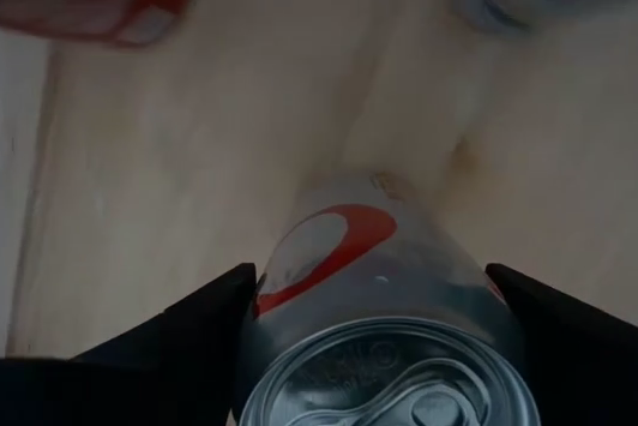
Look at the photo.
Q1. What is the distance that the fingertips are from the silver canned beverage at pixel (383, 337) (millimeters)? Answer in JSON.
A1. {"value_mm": 41}

